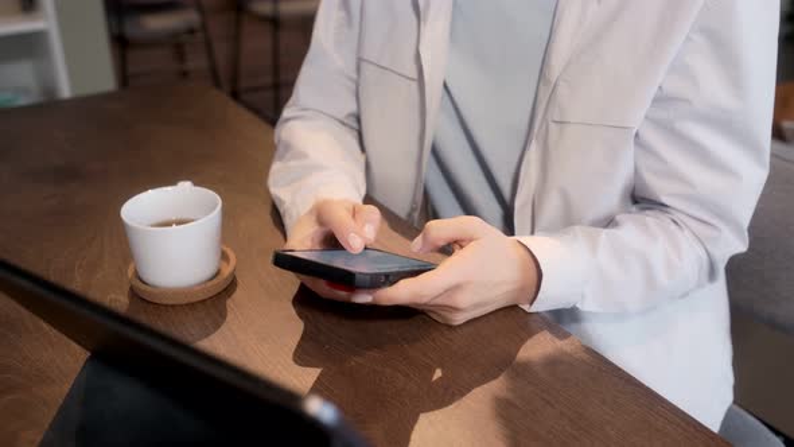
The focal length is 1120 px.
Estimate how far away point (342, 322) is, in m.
0.975
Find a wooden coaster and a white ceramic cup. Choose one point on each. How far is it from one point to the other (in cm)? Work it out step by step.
Wooden coaster: at (187, 291), depth ≈ 99.5 cm
White ceramic cup: at (174, 241), depth ≈ 97.7 cm
Gap in the image plane ≈ 4.5 cm
Depth gap = 99.5 − 97.7 = 1.8 cm
Total distance = √(gap in the image plane² + depth gap²) = √(4.5² + 1.8²) = 4.8 cm
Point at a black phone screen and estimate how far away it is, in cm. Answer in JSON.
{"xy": [364, 260], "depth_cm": 97.6}
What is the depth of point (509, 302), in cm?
99.9
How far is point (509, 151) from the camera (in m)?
1.246
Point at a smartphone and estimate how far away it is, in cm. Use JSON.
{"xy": [351, 265], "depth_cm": 93.2}
